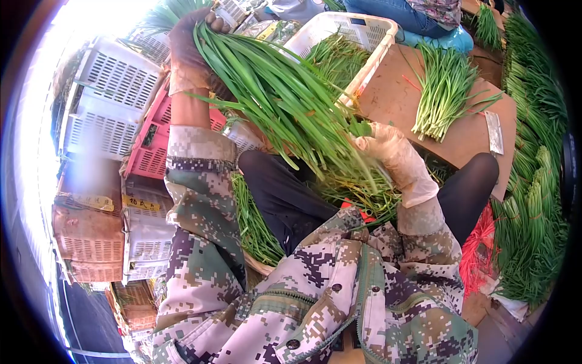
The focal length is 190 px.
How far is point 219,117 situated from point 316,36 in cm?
67.5

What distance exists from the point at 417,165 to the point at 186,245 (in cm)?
33.8

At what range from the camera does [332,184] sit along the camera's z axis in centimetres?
64.8

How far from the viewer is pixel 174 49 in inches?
6.80

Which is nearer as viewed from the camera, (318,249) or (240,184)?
(318,249)

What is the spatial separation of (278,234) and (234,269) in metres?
0.228

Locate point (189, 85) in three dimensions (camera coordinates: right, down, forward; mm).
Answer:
(-141, -126, 207)

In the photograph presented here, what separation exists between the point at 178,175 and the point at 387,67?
0.734 metres

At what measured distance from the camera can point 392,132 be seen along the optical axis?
0.801ft

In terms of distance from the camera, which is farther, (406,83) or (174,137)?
(406,83)

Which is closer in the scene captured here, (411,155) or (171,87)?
(171,87)

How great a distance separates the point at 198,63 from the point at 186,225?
0.225 metres

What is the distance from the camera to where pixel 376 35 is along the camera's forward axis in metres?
0.647

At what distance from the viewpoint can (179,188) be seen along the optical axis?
0.234m

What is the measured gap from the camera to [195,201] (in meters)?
0.242

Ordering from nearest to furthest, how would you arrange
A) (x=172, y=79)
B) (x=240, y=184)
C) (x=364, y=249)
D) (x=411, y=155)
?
1. (x=172, y=79)
2. (x=411, y=155)
3. (x=364, y=249)
4. (x=240, y=184)

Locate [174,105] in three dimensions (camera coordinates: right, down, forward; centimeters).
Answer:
(-16.7, -10.2, 21.6)

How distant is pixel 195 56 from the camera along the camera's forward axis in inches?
7.61

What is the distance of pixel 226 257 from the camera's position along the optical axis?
259 mm

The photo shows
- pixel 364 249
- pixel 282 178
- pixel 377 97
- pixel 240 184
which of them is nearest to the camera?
pixel 364 249

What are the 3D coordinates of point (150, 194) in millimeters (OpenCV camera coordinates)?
(-722, 91, 755)

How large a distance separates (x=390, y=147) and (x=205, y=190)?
0.916 ft

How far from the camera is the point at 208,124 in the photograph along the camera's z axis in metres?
0.257
